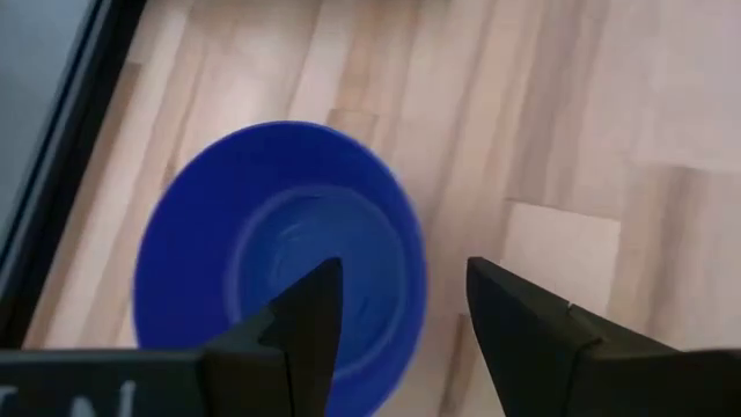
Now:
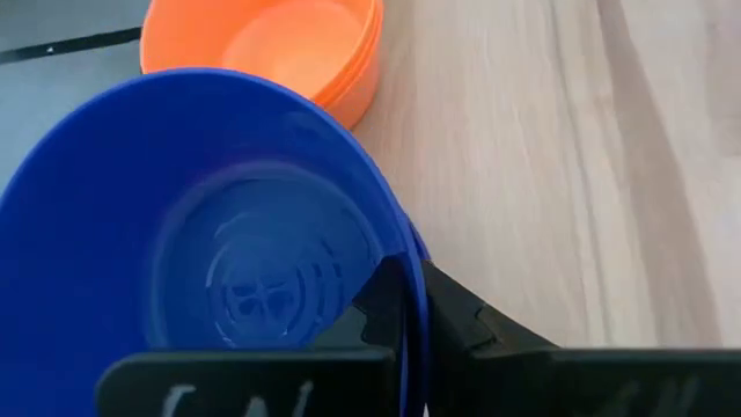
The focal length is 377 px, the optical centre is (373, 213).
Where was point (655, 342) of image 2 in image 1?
out of view
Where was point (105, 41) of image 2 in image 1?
out of view
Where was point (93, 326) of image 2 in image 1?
out of view
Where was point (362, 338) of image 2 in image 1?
on the gripper
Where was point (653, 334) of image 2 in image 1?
out of view
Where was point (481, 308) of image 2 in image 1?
on the gripper
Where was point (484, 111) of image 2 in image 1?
out of view
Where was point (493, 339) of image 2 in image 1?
on the gripper
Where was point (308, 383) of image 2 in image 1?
on the gripper
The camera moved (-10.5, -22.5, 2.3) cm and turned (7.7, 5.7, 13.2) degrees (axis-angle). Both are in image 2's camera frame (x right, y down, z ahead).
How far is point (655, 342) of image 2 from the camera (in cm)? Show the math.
Match in image 1: out of view, so can't triangulate
Depth by eye ≈ 18.8 cm
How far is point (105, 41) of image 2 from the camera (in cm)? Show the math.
Match in image 1: out of view, so can't triangulate
Depth by eye ≈ 160.6 cm
